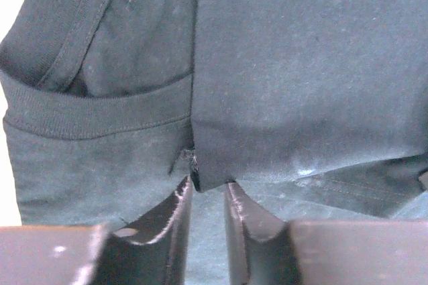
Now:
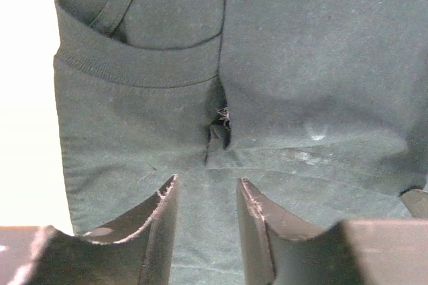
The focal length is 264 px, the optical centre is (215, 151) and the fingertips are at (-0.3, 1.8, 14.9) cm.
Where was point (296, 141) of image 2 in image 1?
[279, 177]
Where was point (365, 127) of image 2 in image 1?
[364, 156]
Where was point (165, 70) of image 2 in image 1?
[132, 115]
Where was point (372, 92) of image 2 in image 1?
[371, 113]
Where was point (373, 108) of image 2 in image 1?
[375, 131]
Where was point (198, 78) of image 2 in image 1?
[169, 116]
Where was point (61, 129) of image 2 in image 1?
[18, 193]
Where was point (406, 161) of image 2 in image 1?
[413, 180]
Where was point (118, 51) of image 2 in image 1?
[77, 106]
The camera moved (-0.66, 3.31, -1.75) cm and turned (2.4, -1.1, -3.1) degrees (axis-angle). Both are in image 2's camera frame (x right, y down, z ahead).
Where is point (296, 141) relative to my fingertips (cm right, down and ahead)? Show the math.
In image 1: (279, 177)
Lens distortion: small
With the camera's turn undone = (279, 177) rotated by (-2.4, 1.1, 3.1) degrees = (283, 192)
Parallax in y = 192 - 141 = 51 px
Pixels from centre = 192 - 151 = 41 px
Depth = (focal length × move down - pixels from centre × move ahead) / parallax = (264 × 3.31 - 41 × (-1.75)) / 51 = (873.84 - (-71.75)) / 51 = 945.59 / 51 = 18.5 cm
Right of the camera = (x - centre x) × depth / focal length = (296 - 215) × 18.5 / 264 = 5.7 cm
Down from the camera = (y - centre y) × depth / focal length = (141 - 151) × 18.5 / 264 = -0.7 cm
Offset = (right, down, depth) - fingertips = (5.7, -0.7, 18.5) - (-0.3, 1.8, 14.9) = (6.0, -2.5, 3.6) cm
Between the fingers? no
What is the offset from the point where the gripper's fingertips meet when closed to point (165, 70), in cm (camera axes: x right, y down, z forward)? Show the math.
In image 1: (132, 115)
Lens distortion: small
With the camera's turn undone = (132, 115) rotated by (-2.4, 1.1, 3.1) degrees = (140, 122)
Parallax in y = 122 - 70 = 52 px
Pixels from centre = 122 - 151 = -29 px
Depth = (focal length × move down - pixels from centre × move ahead) / parallax = (264 × 3.31 - (-29) × (-1.75)) / 52 = (873.84 - 50.75) / 52 = 823.09 / 52 = 15.8 cm
Right of the camera = (x - centre x) × depth / focal length = (165 - 215) × 15.8 / 264 = -3.0 cm
Down from the camera = (y - centre y) × depth / focal length = (70 - 151) × 15.8 / 264 = -4.8 cm
Offset = (right, down, depth) - fingertips = (-3.0, -4.8, 15.8) - (-0.3, 1.8, 14.9) = (-2.7, -6.6, 0.9) cm
Between the fingers? no
